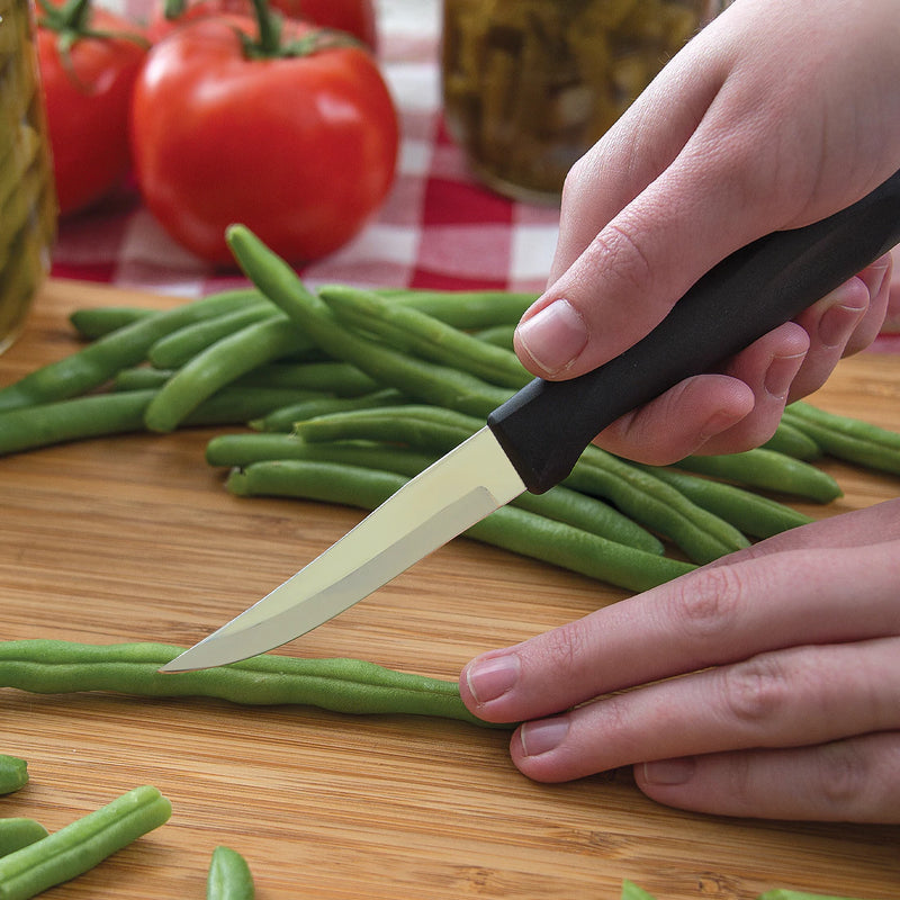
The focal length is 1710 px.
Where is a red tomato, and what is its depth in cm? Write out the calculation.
Position in the image: (260, 141)
Endpoints: (132, 114), (393, 165)
Size in pixels = √((393 − 132)² + (165 − 114)²) = 266 px
Actual size ≈ 8.1 cm
Depth = focal length × actual size / size in pixels = 1710 × 8.1 / 266 = 52.1 cm
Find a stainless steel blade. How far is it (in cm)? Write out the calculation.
Position in the image: (370, 552)
Endpoints: (161, 671), (505, 458)
Size in pixels = √((505 − 161)² + (671 − 458)²) = 405 px
Actual size ≈ 8.0 cm
Depth = focal length × actual size / size in pixels = 1710 × 8.0 / 405 = 33.8 cm
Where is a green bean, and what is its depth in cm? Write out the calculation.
Position in the image: (486, 530)
Endpoints: (233, 473), (689, 570)
Size in pixels = √((689 − 233)² + (570 − 473)²) = 466 px
Actual size ≈ 10.8 cm
Depth = focal length × actual size / size in pixels = 1710 × 10.8 / 466 = 39.6 cm
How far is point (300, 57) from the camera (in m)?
0.535
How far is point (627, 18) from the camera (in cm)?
50.7
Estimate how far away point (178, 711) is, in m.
0.355
